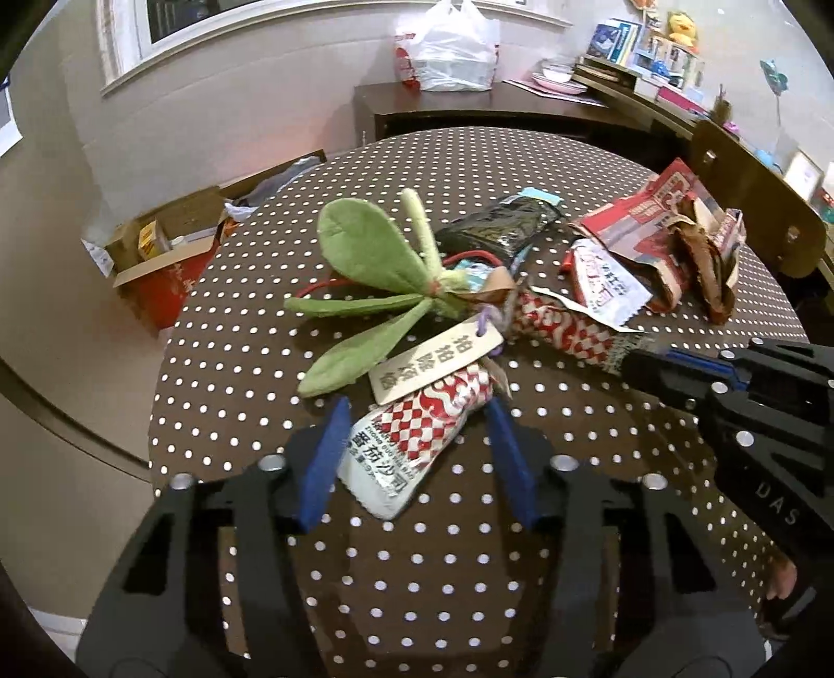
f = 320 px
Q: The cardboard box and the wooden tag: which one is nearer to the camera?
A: The wooden tag
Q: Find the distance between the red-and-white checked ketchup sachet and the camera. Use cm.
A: 11.6 cm
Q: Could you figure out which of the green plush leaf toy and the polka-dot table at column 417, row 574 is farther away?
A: The green plush leaf toy
